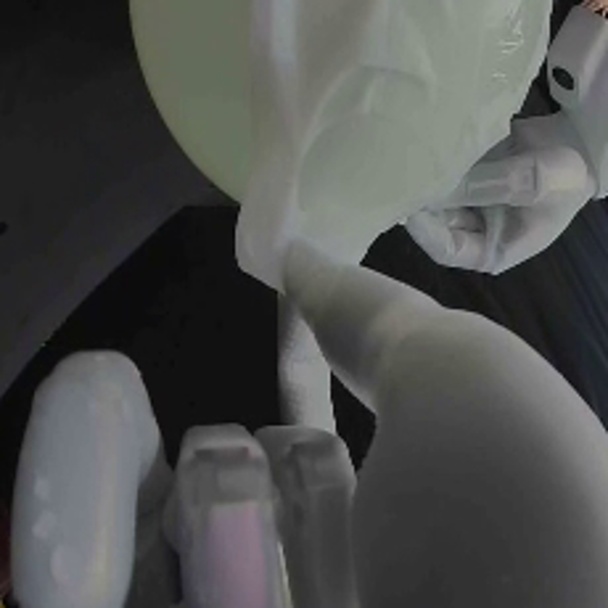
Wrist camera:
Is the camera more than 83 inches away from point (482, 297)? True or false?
False.
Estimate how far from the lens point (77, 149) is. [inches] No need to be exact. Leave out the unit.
7
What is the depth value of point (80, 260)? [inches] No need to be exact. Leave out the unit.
9
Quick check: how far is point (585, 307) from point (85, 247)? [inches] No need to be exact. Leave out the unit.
68
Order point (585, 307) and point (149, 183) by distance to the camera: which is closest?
point (149, 183)
